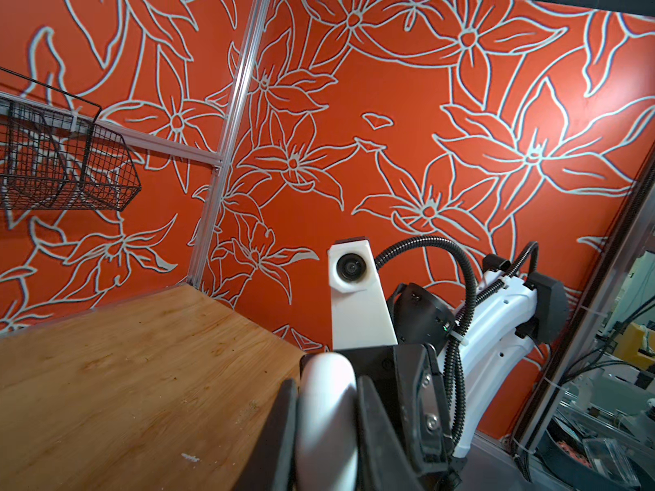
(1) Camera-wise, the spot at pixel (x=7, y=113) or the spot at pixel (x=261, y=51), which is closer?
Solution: The spot at pixel (x=7, y=113) is closer to the camera.
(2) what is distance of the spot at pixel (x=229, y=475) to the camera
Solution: Roughly 43 cm.
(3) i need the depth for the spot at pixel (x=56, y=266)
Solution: The camera is 57 cm from the spot at pixel (x=56, y=266).
